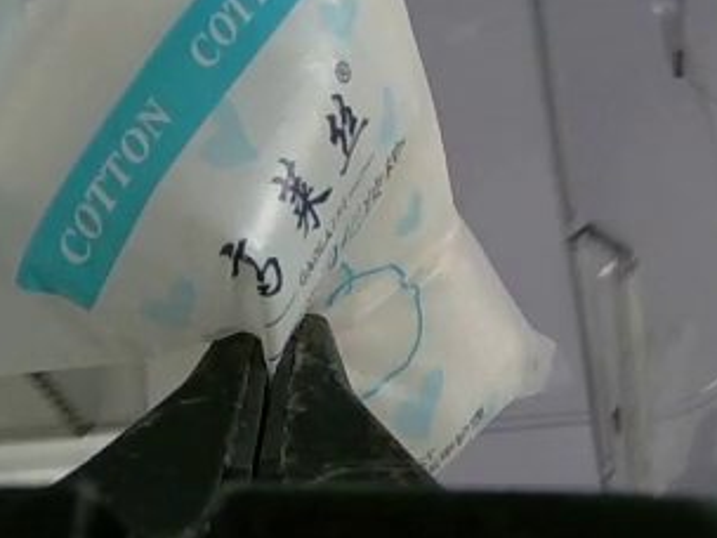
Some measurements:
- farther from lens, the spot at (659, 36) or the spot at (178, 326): spot at (659, 36)
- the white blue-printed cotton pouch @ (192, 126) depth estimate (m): 0.13
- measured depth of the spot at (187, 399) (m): 0.10
